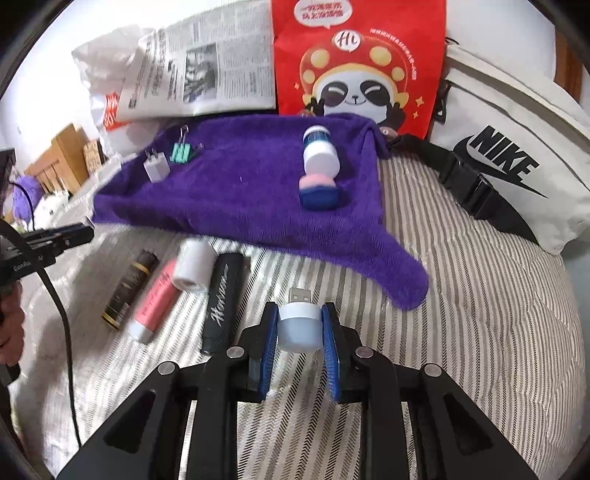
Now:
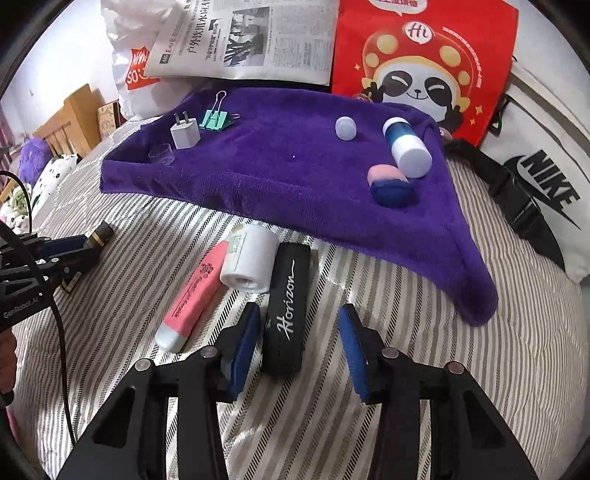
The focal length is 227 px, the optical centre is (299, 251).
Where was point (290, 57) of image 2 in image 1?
[238, 87]
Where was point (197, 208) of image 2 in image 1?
[162, 231]
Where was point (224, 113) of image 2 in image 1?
[188, 146]
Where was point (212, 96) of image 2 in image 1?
[178, 131]
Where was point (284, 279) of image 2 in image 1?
[219, 280]
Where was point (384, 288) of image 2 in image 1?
[307, 281]
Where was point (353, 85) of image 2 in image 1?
[296, 104]
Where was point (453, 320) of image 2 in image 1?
[381, 306]
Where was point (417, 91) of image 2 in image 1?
[355, 97]
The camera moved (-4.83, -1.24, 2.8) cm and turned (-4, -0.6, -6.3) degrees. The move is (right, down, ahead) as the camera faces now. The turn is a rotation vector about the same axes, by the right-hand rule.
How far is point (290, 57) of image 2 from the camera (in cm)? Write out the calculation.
Match in image 1: (238, 87)
Lens distortion: too large to triangulate
Estimated depth ~ 22.7 cm
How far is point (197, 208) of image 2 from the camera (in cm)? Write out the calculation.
Match in image 1: (162, 231)
Lens distortion: too large to triangulate
Estimated depth ~ 17.1 cm
